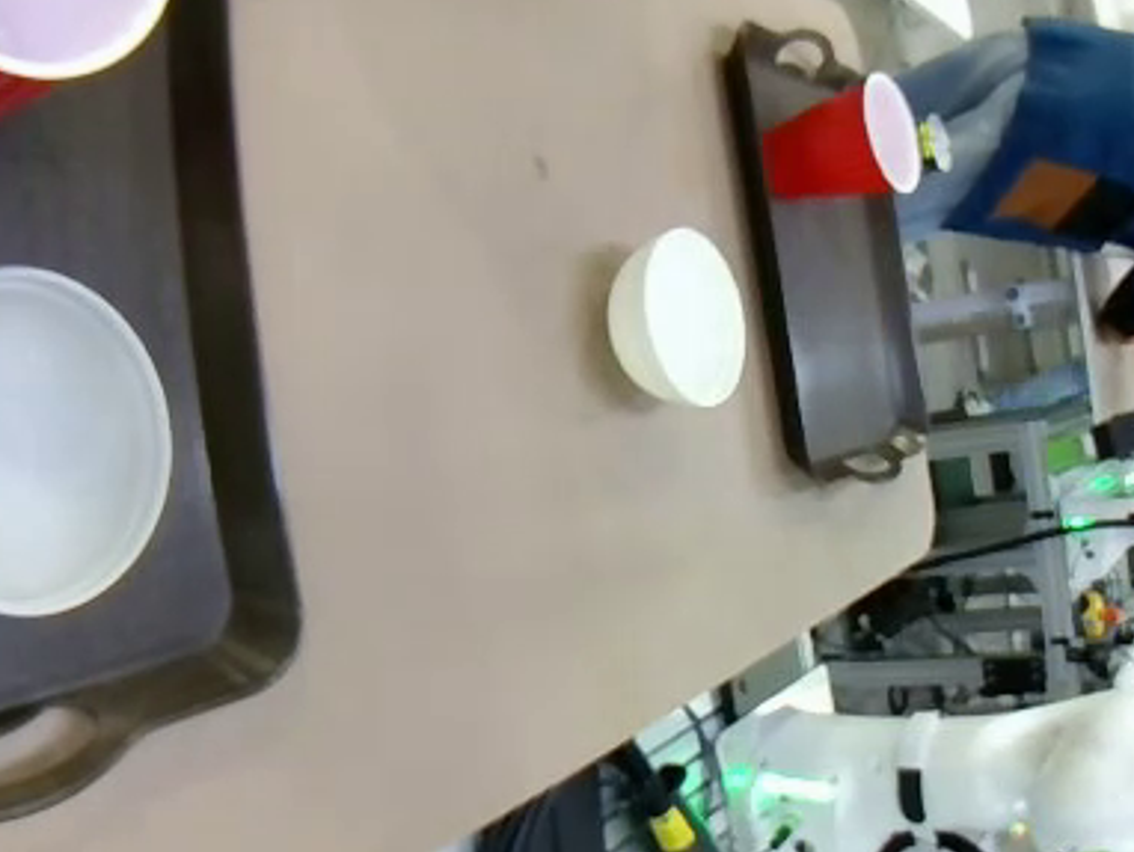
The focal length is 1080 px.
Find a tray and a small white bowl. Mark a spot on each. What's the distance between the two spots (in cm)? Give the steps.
Tray: at (850, 396), depth ≈ 97.4 cm
Small white bowl: at (678, 331), depth ≈ 65.0 cm
Difference in the image plane ≈ 14.6 cm
Depth difference = 97.4 - 65.0 = 32.4 cm
Straight-line distance = √(difference in the image plane² + depth difference²) = √(14.6² + 32.4²) = 35.5 cm
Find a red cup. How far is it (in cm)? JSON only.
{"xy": [850, 143], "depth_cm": 85.5}
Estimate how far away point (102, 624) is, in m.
0.37
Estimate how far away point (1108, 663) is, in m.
2.35
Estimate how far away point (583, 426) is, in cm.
64.6
